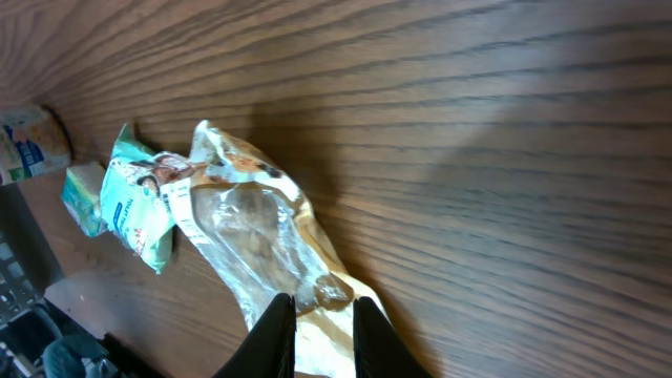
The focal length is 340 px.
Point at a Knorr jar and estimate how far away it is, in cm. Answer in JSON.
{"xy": [34, 141], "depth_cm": 31.5}
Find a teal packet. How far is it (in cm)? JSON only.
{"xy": [137, 211], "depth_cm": 25.6}
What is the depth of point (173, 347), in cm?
42.7
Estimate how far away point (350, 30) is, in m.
0.139
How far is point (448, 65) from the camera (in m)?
0.125
